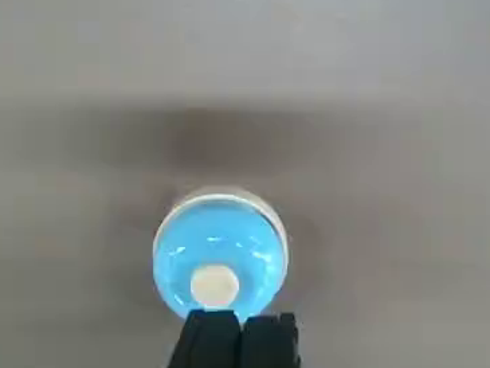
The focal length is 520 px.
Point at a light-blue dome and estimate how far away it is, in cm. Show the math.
Position in the image: (219, 255)
Edges: (153, 255), (289, 255)
Span in pixels = 289 - 153 = 136 px
True span ≈ 6.0 cm
Depth = focal length · true span / span in pixels = 520 · 6.0 / 136 = 22.9 cm
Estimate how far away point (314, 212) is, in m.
0.247
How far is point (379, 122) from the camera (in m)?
0.238
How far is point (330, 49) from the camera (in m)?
0.230
